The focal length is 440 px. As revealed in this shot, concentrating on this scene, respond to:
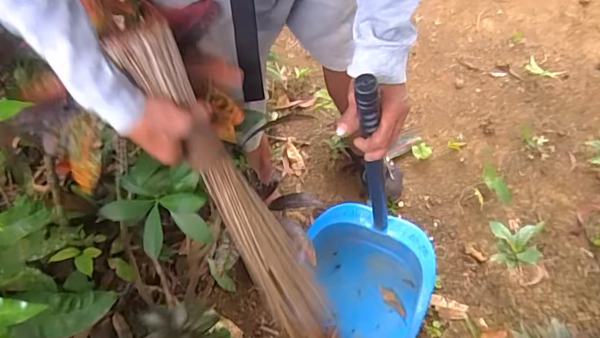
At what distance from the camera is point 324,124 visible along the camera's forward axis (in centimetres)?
129.7

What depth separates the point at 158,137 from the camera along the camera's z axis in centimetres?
49.1

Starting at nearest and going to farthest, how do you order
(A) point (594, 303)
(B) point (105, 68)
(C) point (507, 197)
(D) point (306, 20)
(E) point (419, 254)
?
(B) point (105, 68)
(D) point (306, 20)
(E) point (419, 254)
(A) point (594, 303)
(C) point (507, 197)

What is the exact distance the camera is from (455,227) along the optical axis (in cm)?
112.6

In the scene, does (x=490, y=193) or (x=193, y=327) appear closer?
(x=193, y=327)

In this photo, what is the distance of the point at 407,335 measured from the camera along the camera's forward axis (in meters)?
0.932

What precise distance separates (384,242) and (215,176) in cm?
56.1

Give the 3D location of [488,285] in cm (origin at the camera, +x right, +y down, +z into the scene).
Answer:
(44.6, 27.6, 104.4)

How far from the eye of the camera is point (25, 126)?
59.6cm

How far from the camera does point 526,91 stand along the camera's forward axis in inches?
53.96

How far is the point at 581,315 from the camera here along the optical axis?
3.295 feet

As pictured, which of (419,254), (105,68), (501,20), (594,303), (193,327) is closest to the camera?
(105,68)

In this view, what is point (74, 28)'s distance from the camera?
431 millimetres

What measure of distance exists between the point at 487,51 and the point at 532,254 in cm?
79.5

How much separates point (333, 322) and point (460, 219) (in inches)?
17.47

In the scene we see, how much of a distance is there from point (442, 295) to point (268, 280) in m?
0.501

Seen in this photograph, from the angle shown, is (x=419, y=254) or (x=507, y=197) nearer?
(x=419, y=254)

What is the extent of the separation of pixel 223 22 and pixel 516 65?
3.765 ft

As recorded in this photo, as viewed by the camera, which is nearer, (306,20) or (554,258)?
(306,20)

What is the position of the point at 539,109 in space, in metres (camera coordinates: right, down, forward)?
(0.719, -0.178, 1.324)

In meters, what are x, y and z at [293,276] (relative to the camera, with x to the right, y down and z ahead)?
(-0.012, 0.190, 0.767)

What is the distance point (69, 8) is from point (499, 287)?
3.374ft

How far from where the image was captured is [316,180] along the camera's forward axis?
1.216 m
